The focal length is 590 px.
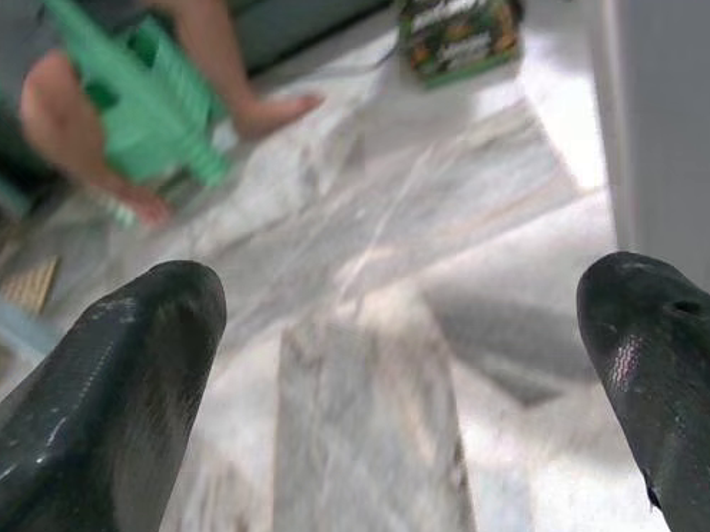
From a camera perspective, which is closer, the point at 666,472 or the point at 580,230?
the point at 666,472

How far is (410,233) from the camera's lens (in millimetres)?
1093

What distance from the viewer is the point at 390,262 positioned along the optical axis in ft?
3.52

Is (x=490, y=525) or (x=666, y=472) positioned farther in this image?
(x=490, y=525)

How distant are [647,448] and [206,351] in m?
0.07

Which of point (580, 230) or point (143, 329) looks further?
point (580, 230)

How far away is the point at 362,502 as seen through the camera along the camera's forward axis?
0.84m

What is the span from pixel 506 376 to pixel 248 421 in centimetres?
45.3

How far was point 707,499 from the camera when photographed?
68 millimetres

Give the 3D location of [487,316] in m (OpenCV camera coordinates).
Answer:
(0.208, 0.080, 0.914)

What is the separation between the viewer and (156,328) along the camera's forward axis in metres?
0.07

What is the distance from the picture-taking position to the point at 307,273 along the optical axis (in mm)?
1160

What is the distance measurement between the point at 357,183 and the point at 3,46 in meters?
0.72

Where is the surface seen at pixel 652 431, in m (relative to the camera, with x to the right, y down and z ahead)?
(0.041, 0.023, 0.080)

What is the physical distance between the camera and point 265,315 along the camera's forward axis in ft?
3.77

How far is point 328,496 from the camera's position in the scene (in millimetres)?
872

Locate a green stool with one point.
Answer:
(142, 105)

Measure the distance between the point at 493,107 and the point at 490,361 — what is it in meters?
0.58
